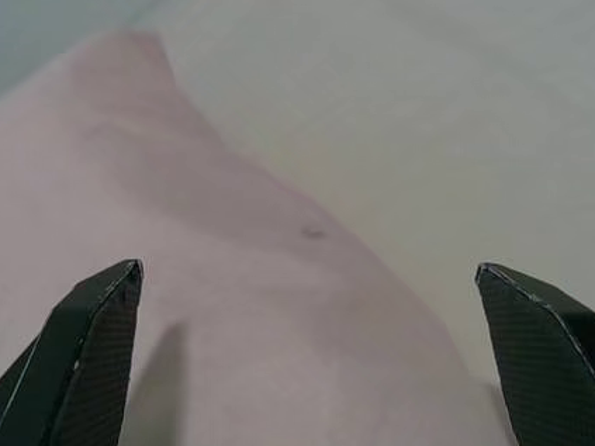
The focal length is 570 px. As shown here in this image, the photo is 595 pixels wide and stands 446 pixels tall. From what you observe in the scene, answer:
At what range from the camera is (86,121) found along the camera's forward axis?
0.187 meters

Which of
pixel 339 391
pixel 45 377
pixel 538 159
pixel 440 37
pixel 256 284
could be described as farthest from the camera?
pixel 440 37

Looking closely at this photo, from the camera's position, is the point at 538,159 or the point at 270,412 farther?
the point at 538,159

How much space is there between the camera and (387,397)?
4.09 inches

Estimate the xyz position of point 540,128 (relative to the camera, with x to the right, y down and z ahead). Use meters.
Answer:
(0.108, -0.042, 0.262)

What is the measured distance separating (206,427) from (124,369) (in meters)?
0.025

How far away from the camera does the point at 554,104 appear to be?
0.876 ft

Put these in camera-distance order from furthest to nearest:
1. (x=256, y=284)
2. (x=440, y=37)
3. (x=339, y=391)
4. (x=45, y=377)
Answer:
(x=440, y=37) → (x=256, y=284) → (x=339, y=391) → (x=45, y=377)

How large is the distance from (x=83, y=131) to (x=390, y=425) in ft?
0.454

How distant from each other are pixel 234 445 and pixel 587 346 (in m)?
0.065

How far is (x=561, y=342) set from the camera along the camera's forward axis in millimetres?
85

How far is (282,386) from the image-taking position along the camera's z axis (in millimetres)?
116

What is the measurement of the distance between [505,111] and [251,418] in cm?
21.8

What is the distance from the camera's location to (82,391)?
3.01 inches

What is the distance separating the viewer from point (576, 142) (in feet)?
0.812

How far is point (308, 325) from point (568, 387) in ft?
0.184

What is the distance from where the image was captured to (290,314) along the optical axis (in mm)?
131

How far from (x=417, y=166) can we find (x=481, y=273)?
16.8 centimetres

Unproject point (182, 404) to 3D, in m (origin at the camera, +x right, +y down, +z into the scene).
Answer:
(-0.023, 0.036, 0.115)

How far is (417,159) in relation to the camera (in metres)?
0.281

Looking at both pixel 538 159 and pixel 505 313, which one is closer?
pixel 505 313

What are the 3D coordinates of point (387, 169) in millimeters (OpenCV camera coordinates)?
(44, -26, 284)
